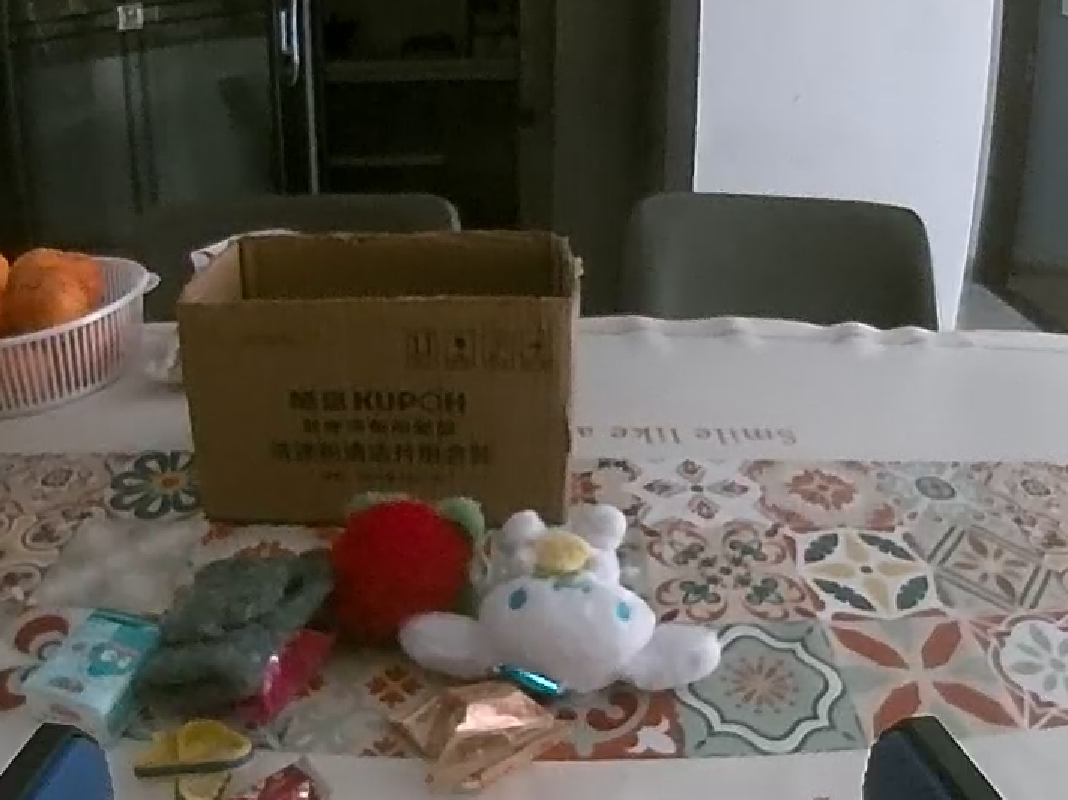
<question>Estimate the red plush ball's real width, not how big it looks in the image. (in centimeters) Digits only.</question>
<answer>6.6</answer>
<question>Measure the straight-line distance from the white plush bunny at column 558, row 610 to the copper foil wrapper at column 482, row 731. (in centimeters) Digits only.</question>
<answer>7.4</answer>
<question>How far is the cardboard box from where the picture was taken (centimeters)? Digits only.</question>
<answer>52.2</answer>
